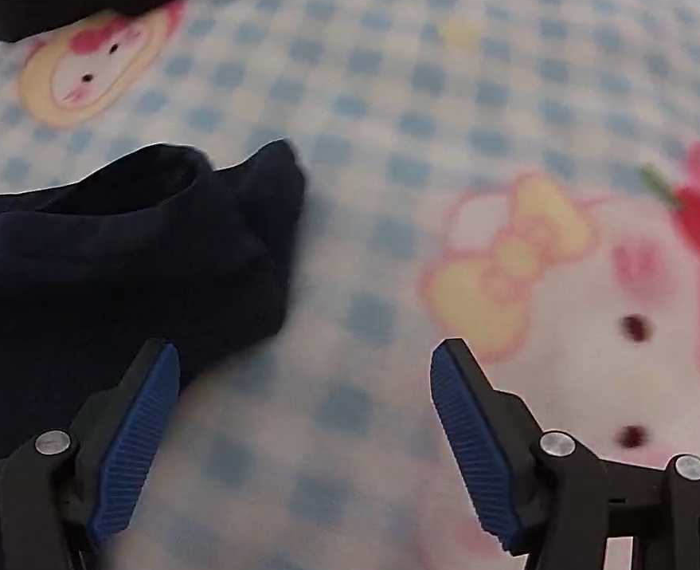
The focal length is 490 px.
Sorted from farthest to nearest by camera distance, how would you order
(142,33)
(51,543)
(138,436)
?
(142,33)
(138,436)
(51,543)

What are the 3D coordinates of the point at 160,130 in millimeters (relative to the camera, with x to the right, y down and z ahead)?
(-77, -63, 184)

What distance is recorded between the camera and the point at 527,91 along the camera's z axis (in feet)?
0.593

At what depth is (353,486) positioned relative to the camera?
0.128 m

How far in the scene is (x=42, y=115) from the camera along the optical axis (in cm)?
19.6

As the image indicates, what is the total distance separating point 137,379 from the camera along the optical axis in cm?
9.5

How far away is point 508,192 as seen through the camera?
0.161 meters

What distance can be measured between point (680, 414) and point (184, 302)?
0.161 metres

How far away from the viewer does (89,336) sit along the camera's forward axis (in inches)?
5.49

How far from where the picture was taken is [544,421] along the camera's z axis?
134 mm

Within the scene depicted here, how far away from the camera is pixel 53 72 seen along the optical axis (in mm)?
209

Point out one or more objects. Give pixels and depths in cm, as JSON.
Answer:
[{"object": "blue-and-white checked cartoon blanket", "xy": [463, 20], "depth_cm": 19.9}, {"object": "bed", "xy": [382, 7], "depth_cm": 20.6}]

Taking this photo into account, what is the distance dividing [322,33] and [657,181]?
157 millimetres

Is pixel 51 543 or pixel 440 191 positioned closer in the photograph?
pixel 51 543

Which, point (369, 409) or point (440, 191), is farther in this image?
point (440, 191)

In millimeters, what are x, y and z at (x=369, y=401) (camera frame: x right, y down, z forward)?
(6, 33, 138)

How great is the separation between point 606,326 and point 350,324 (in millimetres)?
82

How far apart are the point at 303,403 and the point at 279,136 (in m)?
0.098
